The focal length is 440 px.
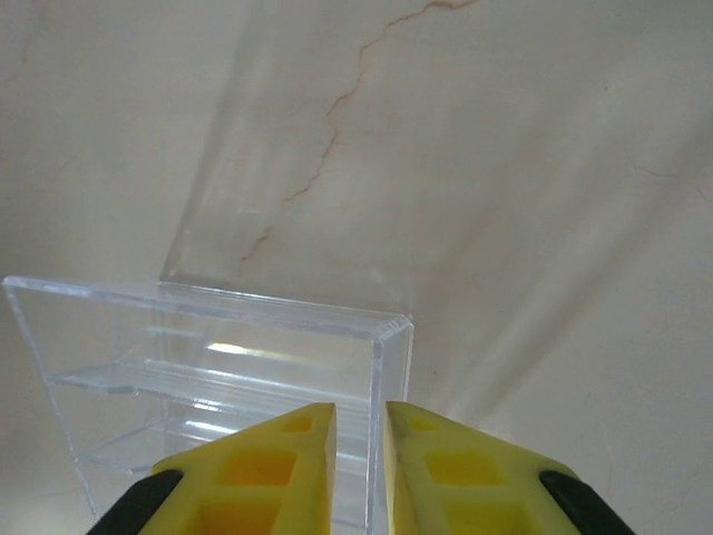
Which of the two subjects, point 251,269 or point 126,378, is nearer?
point 251,269

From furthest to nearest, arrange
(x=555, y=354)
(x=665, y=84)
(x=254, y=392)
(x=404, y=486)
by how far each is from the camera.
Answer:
(x=254, y=392) > (x=555, y=354) > (x=665, y=84) > (x=404, y=486)

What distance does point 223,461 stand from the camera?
67mm

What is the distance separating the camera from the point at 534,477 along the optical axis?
0.202 feet

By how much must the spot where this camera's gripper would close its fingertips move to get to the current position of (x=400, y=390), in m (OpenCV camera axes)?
(0.016, 0.013, 0.071)

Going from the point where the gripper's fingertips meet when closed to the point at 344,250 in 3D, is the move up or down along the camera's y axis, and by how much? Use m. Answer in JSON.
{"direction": "up", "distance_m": 0.040}

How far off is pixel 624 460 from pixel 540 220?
3.63 inches

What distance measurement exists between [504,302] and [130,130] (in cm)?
15.0

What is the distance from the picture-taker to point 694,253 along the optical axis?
0.13m

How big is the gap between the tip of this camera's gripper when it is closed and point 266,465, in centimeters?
2.7

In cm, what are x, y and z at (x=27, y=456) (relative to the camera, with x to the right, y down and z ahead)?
(-17.0, 9.8, 22.5)

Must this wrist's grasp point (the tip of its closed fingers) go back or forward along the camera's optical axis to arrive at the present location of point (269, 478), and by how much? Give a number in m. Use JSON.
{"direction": "back", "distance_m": 0.022}

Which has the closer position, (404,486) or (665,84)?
(404,486)

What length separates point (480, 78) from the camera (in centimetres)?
13.3

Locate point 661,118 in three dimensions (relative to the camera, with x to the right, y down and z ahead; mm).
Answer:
(89, -43, 125)

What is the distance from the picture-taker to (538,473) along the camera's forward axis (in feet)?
0.20

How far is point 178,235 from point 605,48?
0.16 metres

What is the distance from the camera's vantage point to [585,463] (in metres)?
0.16

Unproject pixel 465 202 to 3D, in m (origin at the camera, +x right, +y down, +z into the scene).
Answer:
(0.036, -0.021, 0.143)

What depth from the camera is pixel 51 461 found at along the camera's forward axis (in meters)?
0.22

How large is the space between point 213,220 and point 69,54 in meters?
0.08

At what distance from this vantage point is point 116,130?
16.5 centimetres

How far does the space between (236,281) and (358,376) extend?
0.06 meters

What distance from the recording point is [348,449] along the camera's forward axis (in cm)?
17.6

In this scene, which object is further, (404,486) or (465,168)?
(465,168)

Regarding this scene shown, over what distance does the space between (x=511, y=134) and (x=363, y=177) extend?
0.05 metres

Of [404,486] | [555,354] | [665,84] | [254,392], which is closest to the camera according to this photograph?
[404,486]
